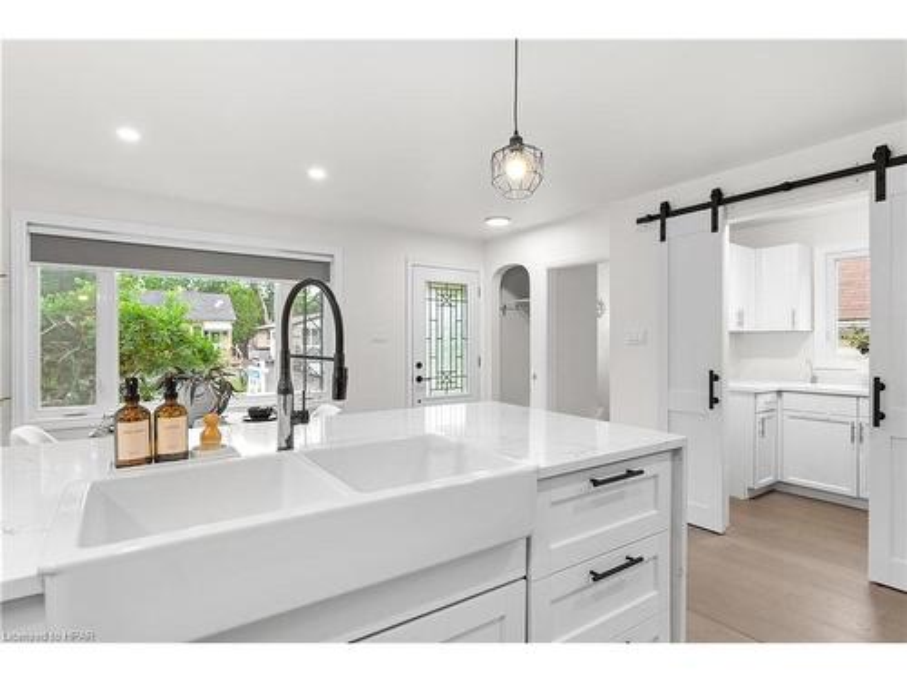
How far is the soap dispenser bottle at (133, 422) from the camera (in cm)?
118.3
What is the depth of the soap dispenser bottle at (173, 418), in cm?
123.5
